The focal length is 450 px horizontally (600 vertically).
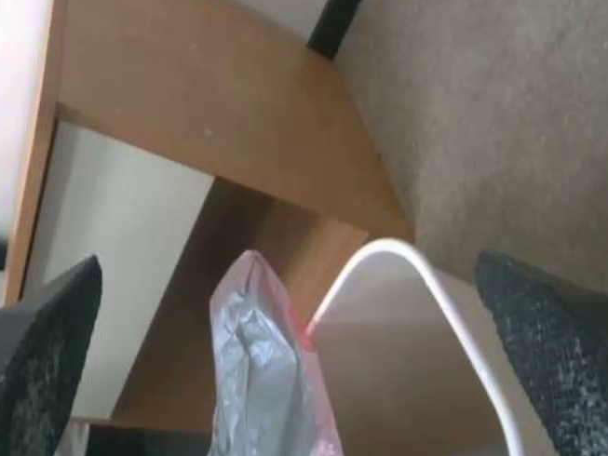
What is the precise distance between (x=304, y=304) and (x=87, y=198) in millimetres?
340

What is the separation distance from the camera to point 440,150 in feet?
1.963

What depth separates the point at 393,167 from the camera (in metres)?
0.657

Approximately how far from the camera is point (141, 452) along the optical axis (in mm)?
757

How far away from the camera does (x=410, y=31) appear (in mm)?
678

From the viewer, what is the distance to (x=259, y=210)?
0.786 m

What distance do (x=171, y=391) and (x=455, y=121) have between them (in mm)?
527

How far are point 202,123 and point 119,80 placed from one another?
87mm

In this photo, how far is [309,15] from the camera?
0.764m

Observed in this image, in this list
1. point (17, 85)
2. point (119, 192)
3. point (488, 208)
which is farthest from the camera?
point (17, 85)

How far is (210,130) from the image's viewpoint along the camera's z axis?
0.466m

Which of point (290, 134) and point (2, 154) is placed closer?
point (290, 134)

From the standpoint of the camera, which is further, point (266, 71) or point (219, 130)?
point (266, 71)

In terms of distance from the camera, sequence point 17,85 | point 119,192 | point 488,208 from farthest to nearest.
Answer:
1. point 17,85
2. point 488,208
3. point 119,192

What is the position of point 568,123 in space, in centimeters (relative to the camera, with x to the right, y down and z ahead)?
(26.0, -7.7, 48.5)

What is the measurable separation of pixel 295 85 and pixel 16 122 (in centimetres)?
44.8

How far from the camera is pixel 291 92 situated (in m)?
0.631

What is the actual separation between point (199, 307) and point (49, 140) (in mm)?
516

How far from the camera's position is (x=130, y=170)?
412 mm

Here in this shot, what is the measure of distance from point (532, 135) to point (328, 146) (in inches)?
9.00

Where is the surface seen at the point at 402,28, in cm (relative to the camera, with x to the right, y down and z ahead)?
(14.1, -21.8, 69.3)

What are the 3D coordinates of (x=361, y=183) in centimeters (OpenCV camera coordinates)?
(7.2, -4.2, 60.1)

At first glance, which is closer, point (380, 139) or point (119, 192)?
point (119, 192)
